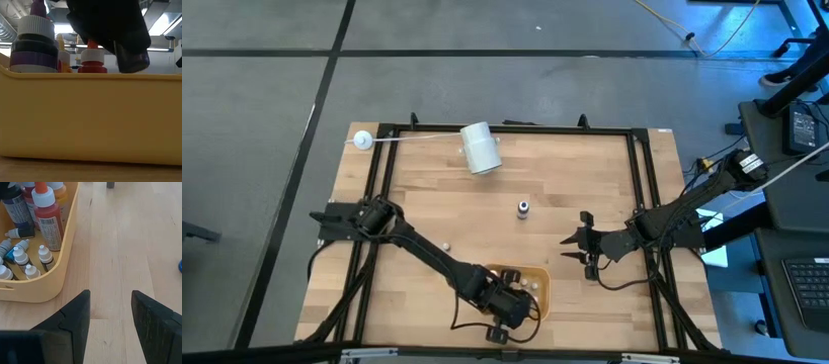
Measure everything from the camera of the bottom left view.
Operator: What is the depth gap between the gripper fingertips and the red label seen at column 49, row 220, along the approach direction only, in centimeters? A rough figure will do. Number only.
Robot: 13
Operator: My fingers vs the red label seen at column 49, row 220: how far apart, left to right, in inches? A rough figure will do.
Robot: left by 3
